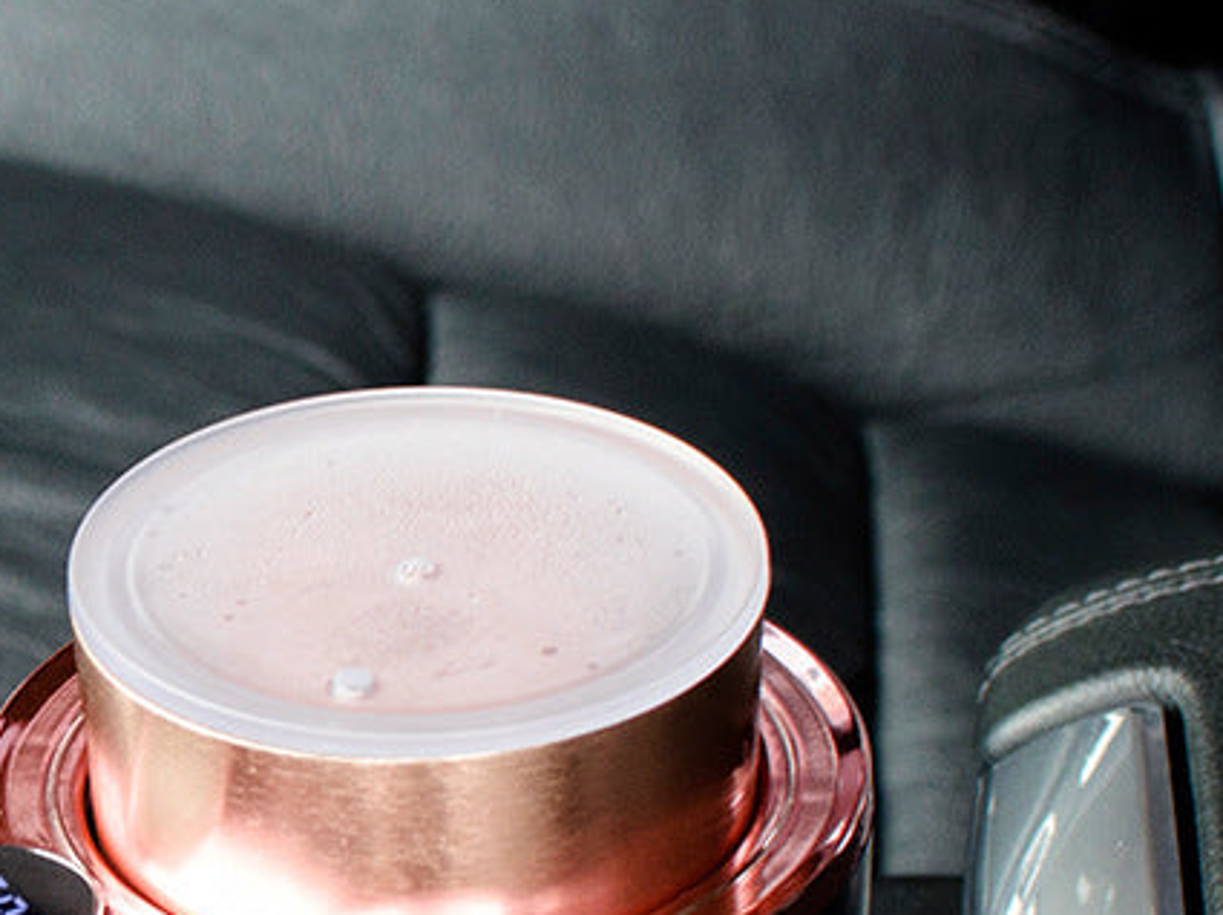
Q: For this image, determine the depth of the translucent plastic lid at pixel (418, 576). Tell me briefly.
A: Depth: 46.4 cm.
Q: how long the translucent plastic lid at pixel (418, 576) is? Answer in a sentence.
A: My estimate is 7.3 cm.
